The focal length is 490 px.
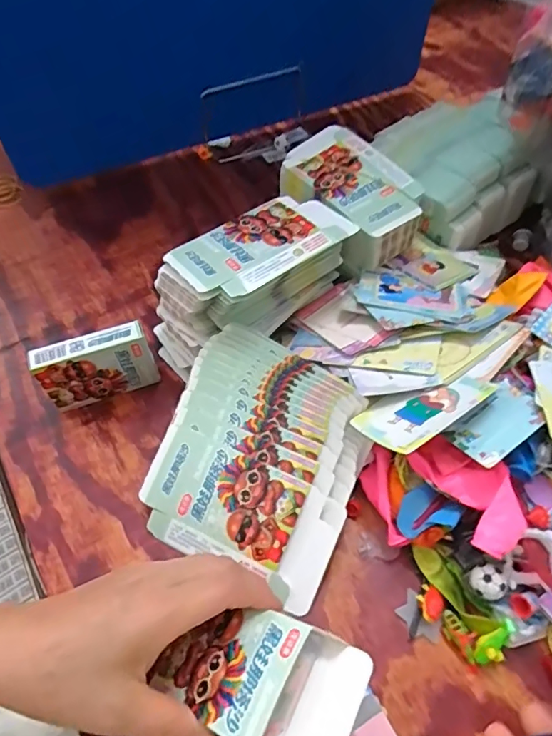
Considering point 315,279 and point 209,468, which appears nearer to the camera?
point 209,468

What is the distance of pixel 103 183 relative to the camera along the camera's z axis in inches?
25.58

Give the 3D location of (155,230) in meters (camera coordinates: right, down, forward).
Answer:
(-0.147, -0.167, 0.598)

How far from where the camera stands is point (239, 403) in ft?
1.250

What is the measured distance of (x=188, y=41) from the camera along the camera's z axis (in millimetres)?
523

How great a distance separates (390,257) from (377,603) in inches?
11.80

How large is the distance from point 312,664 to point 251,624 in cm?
4.1

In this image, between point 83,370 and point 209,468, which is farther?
point 83,370

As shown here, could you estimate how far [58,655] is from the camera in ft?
0.809

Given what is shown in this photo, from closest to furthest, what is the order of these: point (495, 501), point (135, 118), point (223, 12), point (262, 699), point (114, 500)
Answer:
1. point (262, 699)
2. point (495, 501)
3. point (114, 500)
4. point (223, 12)
5. point (135, 118)

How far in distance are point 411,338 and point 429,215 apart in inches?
6.03

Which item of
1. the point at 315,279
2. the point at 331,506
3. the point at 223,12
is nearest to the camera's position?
the point at 331,506

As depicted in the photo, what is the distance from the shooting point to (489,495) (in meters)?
0.324

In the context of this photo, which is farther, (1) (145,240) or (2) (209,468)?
(1) (145,240)

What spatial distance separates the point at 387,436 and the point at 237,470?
0.113 m

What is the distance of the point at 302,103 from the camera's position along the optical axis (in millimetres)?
728

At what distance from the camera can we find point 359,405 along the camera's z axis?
1.184ft

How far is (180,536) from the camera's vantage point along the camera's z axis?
366 mm

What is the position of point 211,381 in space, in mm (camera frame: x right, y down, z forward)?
(-51, 11, 393)

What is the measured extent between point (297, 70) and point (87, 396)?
1.715ft

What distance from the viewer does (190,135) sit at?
0.708m

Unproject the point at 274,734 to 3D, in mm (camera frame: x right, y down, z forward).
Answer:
(-1, 192, 258)

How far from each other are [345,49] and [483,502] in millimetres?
635
